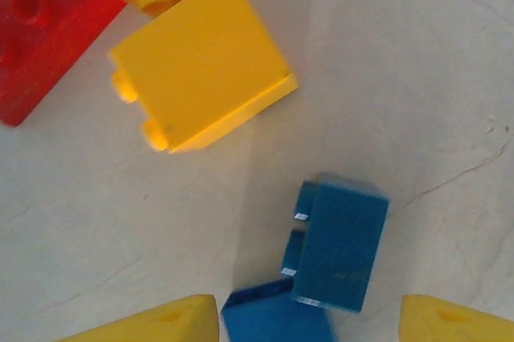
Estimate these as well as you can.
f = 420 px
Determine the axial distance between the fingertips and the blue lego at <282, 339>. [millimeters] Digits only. 22
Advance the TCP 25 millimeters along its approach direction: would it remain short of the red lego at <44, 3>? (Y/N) Y
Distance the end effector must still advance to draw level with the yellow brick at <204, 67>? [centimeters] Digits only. 3.8
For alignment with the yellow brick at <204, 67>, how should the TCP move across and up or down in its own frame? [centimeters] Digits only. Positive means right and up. -2.7, 4.7
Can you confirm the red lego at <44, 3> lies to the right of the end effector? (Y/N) N
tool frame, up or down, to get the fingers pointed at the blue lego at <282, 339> down
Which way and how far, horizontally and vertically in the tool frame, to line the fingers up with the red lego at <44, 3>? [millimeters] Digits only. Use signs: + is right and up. -75, 61
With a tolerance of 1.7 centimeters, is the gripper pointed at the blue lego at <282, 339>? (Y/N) N
